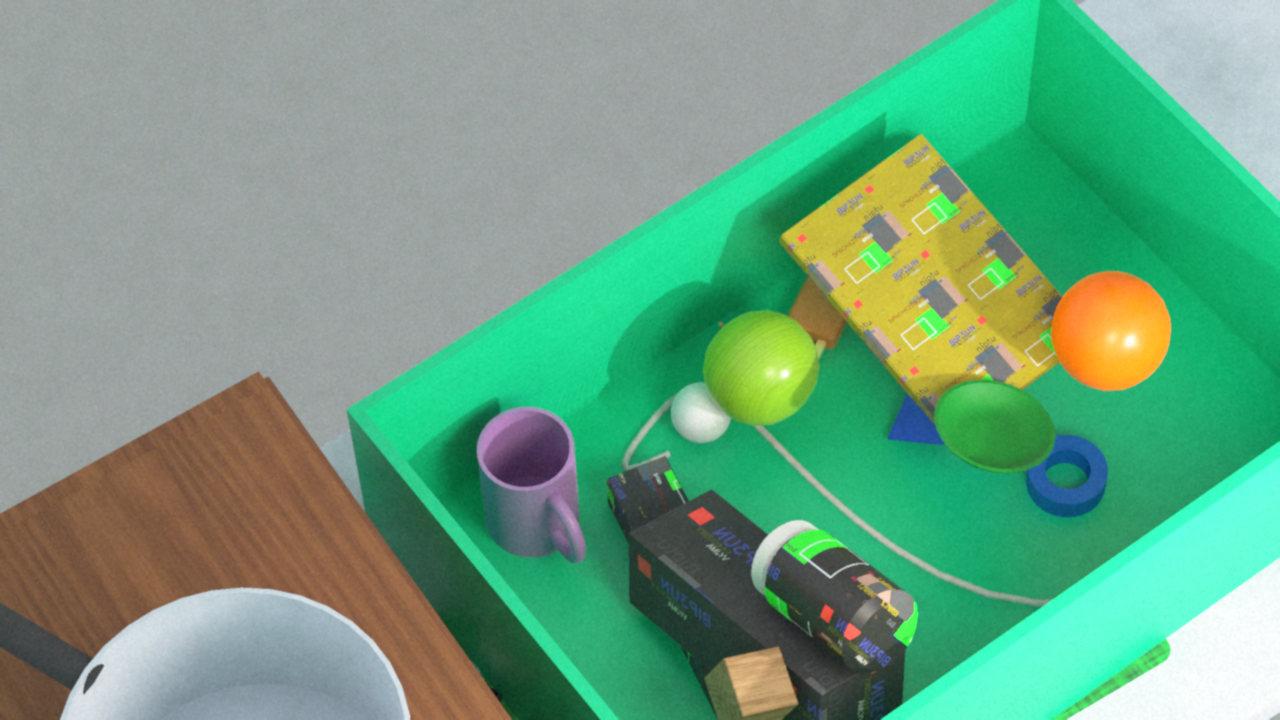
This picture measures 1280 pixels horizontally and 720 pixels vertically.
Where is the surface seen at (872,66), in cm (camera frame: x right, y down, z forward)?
(24.9, -31.4, 372.1)

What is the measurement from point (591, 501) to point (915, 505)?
0.228m

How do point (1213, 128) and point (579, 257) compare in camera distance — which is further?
point (579, 257)

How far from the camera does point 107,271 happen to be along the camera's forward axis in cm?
360.4

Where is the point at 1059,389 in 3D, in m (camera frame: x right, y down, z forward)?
(0.301, 0.021, 2.489)

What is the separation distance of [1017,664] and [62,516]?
61.3 centimetres

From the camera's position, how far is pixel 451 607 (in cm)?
235.2

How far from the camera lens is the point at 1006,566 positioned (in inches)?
95.03

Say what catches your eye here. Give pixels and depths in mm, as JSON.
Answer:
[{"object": "bowl", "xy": [994, 426], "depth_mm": 2357}]

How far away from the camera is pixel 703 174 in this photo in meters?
3.652

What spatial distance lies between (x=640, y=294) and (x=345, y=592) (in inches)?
15.64

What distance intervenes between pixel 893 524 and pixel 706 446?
14.6 centimetres

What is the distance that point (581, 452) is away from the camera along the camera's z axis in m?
2.470

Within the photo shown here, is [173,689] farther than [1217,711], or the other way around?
[1217,711]

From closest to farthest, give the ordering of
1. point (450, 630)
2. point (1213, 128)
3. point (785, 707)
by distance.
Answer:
1. point (785, 707)
2. point (450, 630)
3. point (1213, 128)

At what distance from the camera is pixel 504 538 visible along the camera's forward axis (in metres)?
2.414

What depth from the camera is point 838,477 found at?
8.053 ft

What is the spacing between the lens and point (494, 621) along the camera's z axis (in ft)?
7.448
